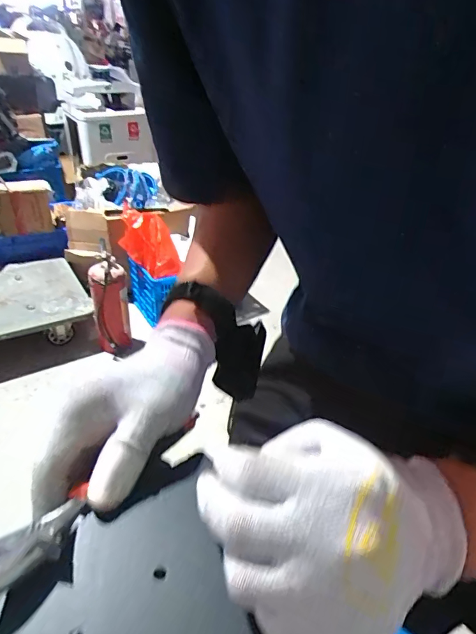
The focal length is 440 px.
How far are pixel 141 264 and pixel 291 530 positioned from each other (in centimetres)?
179.3

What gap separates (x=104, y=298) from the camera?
1.624 metres

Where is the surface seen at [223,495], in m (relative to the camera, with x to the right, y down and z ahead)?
(-0.007, 0.081, 0.199)

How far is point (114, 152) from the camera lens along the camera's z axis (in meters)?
2.525

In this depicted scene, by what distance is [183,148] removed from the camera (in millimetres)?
365

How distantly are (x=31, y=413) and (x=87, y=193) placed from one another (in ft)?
3.660

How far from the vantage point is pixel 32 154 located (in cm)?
251.4

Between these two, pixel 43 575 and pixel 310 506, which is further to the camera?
pixel 43 575

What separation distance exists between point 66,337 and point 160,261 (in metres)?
0.495

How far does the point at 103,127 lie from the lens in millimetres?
2630

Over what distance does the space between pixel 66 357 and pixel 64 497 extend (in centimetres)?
158.8

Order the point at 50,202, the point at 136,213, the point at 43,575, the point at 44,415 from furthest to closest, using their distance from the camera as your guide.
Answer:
1. the point at 50,202
2. the point at 136,213
3. the point at 44,415
4. the point at 43,575

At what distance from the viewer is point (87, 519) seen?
0.230m

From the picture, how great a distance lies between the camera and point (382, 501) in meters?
0.181

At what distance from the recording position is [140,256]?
186.8cm

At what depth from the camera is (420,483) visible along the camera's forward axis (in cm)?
22.2

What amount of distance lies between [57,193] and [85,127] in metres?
0.421

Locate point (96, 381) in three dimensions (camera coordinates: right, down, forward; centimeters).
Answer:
(-56.8, 25.8, 176.3)

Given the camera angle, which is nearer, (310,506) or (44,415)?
(310,506)

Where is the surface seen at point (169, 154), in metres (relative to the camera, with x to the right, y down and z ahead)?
(-0.056, -0.133, 0.360)

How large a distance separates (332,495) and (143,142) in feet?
8.984

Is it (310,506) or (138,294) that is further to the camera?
(138,294)

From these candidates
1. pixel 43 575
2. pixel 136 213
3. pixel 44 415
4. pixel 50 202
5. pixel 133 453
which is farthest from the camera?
pixel 50 202
